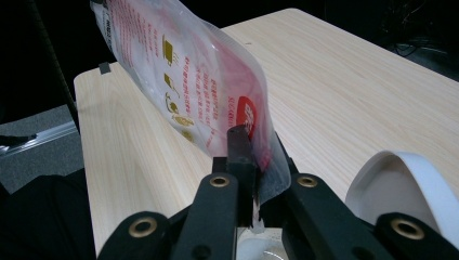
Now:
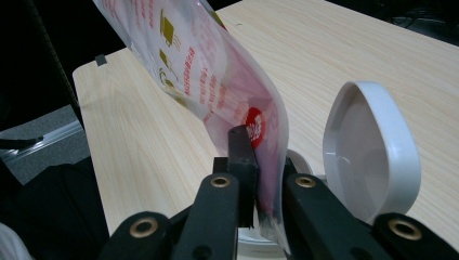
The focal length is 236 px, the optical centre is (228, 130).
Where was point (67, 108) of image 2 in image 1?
[64, 108]
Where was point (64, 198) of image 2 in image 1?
[52, 214]
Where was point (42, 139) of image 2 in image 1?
[35, 137]
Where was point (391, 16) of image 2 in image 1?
[395, 43]
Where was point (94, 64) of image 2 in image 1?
[97, 72]
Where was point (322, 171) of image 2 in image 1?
hidden
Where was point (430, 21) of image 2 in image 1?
[432, 50]
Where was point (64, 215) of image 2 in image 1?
[50, 233]
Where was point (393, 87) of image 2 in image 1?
[405, 125]
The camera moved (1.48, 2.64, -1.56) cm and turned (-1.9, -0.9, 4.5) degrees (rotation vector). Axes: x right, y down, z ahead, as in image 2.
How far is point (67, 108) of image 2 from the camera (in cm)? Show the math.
Same point in image 1: (64, 108)
Lens distortion: small
Without the rotation = (64, 108) rotated by (1.9, 0.9, -4.5) degrees = (67, 113)
Shift in y = 113 − 108 = 5 px, too small to triangulate
Depth ≈ 140.3 cm
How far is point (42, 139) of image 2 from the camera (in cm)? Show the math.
Same point in image 1: (35, 137)
Lens distortion: small
Without the rotation = (35, 137) rotated by (1.9, 0.9, -4.5) degrees = (42, 144)
Shift in y = 144 − 139 = 5 px, too small to triangulate
Depth ≈ 125.9 cm
